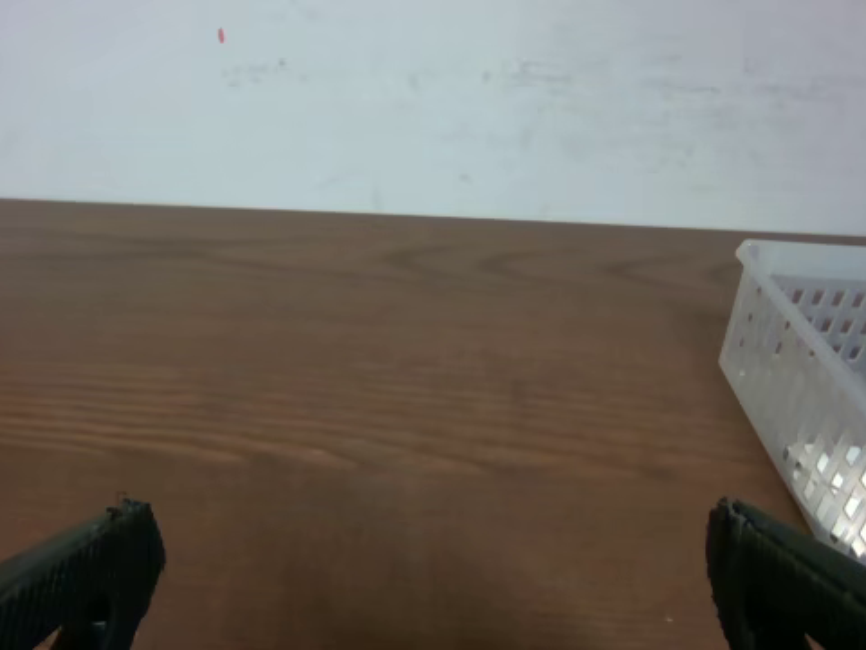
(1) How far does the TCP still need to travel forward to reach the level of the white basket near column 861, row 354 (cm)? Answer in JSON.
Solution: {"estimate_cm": 28.3}
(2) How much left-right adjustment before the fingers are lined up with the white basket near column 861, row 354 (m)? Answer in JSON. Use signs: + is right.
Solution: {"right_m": 0.301}
